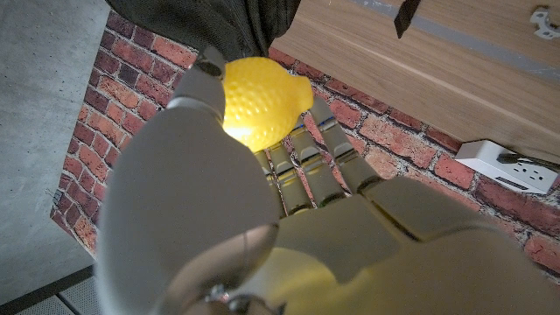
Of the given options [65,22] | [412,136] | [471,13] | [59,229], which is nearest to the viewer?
[471,13]

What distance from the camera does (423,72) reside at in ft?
1.139

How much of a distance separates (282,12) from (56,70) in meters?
0.971

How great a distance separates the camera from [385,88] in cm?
45.9

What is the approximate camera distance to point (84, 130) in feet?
2.569

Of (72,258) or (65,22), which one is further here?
(72,258)

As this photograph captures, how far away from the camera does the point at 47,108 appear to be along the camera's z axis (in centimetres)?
75.3

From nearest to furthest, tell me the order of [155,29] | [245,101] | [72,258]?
[245,101]
[155,29]
[72,258]

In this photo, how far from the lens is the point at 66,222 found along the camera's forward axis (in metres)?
0.770

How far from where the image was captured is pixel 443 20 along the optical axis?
25.1cm

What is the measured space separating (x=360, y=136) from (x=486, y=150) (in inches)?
9.74

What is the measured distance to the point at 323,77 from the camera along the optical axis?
55.3 centimetres

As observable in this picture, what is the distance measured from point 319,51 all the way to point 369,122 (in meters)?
0.215

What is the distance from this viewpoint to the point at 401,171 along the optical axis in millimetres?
504

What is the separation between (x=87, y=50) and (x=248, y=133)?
103.5 centimetres

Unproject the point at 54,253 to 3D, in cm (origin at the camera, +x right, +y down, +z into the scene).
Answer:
(-123.9, 46.7, 109.2)

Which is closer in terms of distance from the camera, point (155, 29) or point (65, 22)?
point (155, 29)

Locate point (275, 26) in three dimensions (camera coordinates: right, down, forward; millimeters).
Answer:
(-1, -163, 254)

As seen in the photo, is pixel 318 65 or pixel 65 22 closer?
pixel 318 65

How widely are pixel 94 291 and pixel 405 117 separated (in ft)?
6.139

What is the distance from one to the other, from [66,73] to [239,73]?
1.032 m

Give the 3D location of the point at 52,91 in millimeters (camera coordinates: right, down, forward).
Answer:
(-849, -249, 739)

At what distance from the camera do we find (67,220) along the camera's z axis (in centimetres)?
77.1
